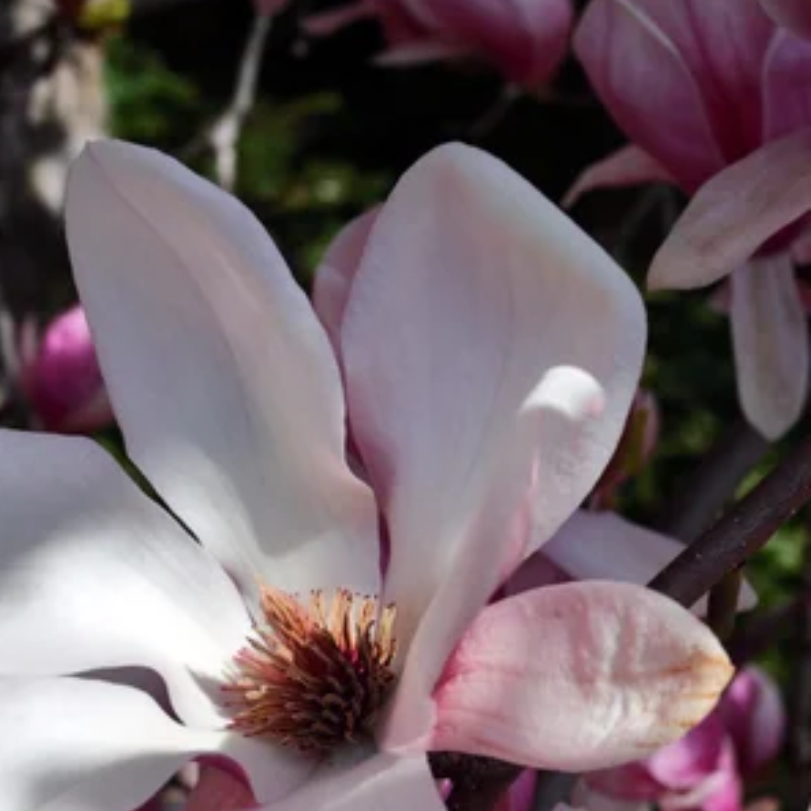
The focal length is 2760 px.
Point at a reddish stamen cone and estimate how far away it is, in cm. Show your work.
Position in the image: (315, 670)
Endpoints: (244, 733), (391, 607)
Apparent size = sqrt((391 - 244)^2 + (733 - 607)^2) = 194 px
Real size: about 2.8 cm
Distance = focal length * real size / apparent size = 2760 * 2.8 / 194 = 39.8 cm
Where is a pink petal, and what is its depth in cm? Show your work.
Position in the image: (481, 380)
Endpoints: (432, 681), (498, 162)
Apparent size = sqrt((498 - 432)^2 + (681 - 162)^2) = 523 px
Real size: about 6.8 cm
Distance = focal length * real size / apparent size = 2760 * 6.8 / 523 = 35.9 cm
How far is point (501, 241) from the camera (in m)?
0.35
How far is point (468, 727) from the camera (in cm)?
34.6
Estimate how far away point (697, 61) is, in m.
0.45
